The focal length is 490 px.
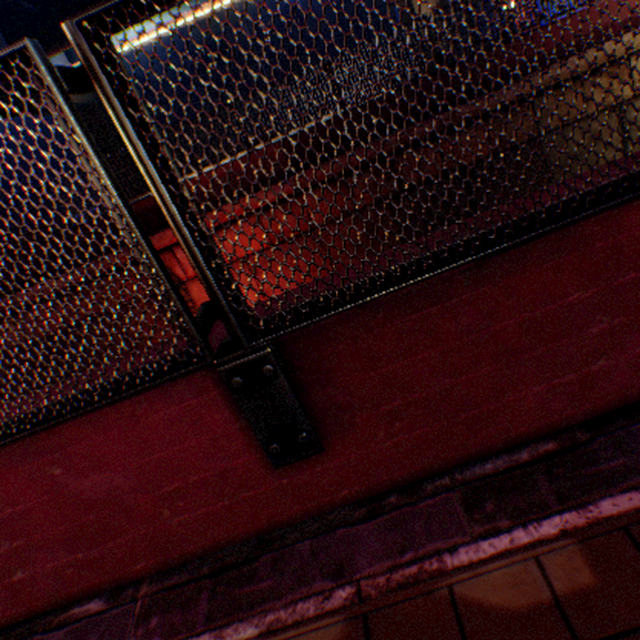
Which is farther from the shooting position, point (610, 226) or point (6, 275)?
point (6, 275)

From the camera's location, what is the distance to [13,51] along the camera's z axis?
1.40 metres

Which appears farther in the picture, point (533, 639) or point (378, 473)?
point (378, 473)

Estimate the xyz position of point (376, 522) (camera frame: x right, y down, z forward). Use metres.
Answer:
(0.26, 0.91, 2.30)

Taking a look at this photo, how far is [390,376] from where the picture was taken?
216 centimetres

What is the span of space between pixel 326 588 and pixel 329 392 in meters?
0.82

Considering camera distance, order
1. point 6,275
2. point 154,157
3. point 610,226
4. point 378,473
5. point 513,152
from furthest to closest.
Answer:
1. point 6,275
2. point 513,152
3. point 378,473
4. point 610,226
5. point 154,157

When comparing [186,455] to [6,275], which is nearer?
[186,455]

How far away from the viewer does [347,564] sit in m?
2.21

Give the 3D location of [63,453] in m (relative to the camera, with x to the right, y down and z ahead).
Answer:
(-1.14, 0.59, 2.29)

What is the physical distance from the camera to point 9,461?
2.30 m

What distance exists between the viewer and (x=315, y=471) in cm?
237

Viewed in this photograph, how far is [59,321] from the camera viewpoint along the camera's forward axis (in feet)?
44.4

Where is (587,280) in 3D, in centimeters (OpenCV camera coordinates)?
(111, -17, 199)

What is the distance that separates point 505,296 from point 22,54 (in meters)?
1.90

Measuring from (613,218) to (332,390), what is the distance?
135cm

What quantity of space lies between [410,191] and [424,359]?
10.9 metres

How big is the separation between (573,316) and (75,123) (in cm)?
200

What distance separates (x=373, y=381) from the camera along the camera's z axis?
217 cm

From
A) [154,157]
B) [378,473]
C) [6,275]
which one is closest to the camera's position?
[154,157]

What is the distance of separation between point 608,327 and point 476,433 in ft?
2.45

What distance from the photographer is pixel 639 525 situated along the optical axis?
184 cm

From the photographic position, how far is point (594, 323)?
2.07 metres
